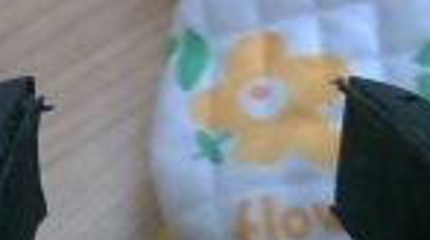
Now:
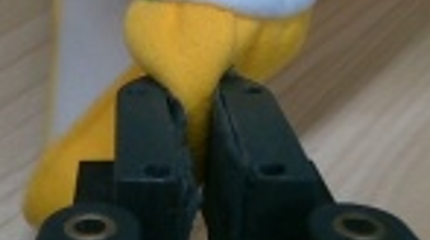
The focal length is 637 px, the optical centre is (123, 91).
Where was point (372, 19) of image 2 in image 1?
hidden
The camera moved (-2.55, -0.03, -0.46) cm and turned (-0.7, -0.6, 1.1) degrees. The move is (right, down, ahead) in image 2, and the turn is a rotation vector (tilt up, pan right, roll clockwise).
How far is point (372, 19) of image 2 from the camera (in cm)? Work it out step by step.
Match in image 1: hidden, so can't triangulate
Depth by eye ≈ 18.4 cm
